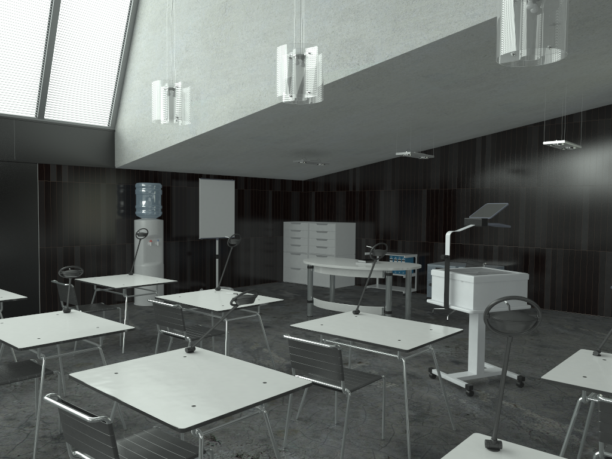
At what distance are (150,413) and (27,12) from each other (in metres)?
6.13

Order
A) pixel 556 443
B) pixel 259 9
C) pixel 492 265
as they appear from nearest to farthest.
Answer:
pixel 556 443 < pixel 259 9 < pixel 492 265

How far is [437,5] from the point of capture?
427cm

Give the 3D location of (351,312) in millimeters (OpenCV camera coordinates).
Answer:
(338, 619, 3965)

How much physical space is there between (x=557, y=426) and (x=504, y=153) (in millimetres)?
5204

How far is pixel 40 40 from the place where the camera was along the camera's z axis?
658 centimetres

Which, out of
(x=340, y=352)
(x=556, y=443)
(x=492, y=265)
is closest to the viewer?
(x=340, y=352)

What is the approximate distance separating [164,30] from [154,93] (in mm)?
2271

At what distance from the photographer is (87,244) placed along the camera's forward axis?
7.38 m

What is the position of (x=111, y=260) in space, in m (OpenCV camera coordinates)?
(-2.81, 0.44, 7.66)

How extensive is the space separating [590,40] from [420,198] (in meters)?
4.45

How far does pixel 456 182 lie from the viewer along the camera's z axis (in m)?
8.45

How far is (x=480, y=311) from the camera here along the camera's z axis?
3.99 metres

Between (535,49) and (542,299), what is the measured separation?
5.63 metres

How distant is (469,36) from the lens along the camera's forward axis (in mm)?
4263

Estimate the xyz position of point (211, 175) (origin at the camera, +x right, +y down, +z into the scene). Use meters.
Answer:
(-1.59, -0.91, 8.95)

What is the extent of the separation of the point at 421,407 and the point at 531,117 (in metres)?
4.97

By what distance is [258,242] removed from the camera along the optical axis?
979 cm

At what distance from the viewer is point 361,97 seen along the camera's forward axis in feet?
18.2

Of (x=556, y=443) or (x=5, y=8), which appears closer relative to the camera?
(x=556, y=443)

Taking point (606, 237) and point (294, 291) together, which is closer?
point (606, 237)

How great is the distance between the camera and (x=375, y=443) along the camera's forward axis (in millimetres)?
3266

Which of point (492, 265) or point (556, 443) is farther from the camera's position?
point (492, 265)
